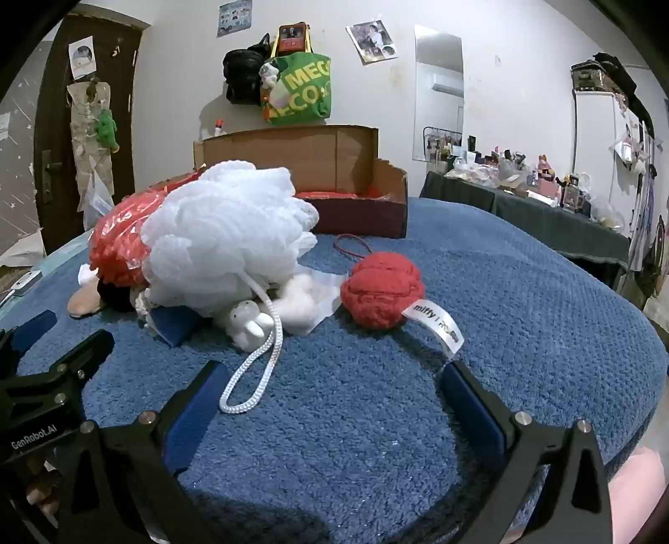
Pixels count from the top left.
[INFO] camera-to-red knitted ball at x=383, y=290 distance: 13 cm.
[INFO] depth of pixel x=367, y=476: 7 cm.
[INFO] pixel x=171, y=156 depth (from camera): 115 cm.
